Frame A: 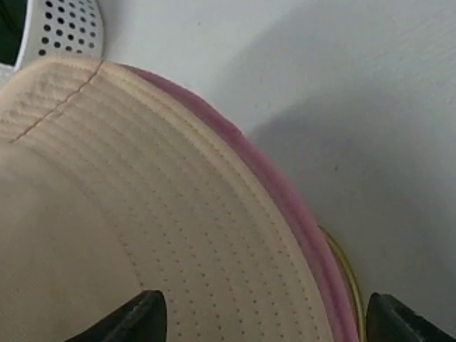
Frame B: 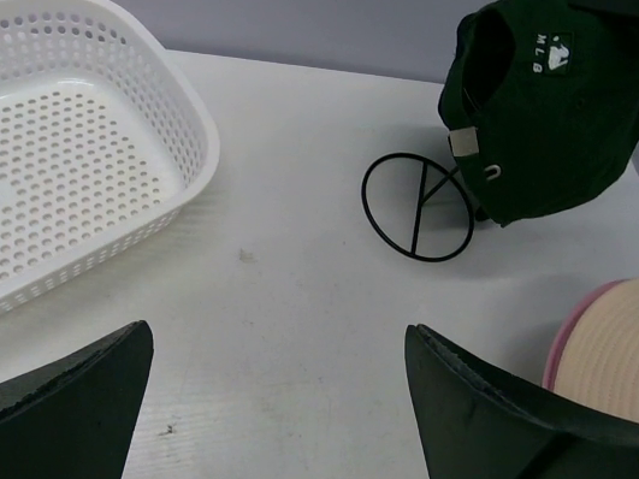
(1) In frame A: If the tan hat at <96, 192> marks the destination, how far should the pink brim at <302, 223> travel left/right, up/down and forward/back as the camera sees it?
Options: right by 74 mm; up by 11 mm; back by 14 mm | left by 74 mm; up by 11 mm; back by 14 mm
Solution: left by 74 mm; up by 11 mm; back by 14 mm
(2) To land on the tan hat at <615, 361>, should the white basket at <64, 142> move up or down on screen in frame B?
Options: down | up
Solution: down
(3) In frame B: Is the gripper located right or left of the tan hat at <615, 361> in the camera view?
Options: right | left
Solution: left
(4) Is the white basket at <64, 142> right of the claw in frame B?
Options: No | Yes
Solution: No
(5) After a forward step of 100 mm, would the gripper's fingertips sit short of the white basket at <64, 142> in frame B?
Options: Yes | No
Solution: Yes
